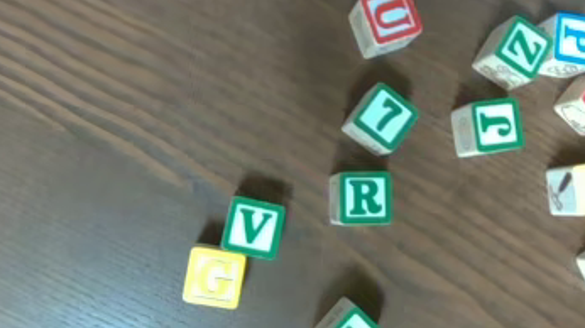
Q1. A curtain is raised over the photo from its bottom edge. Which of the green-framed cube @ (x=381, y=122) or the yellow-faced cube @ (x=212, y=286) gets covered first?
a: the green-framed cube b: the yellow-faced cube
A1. b

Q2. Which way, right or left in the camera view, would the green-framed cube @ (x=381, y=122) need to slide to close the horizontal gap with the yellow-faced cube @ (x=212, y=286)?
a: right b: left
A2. b

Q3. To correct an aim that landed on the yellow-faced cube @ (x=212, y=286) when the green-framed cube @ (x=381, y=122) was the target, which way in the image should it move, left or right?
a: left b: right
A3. b

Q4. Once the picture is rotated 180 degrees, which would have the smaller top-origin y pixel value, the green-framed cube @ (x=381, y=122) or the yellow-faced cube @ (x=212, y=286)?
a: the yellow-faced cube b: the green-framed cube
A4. a

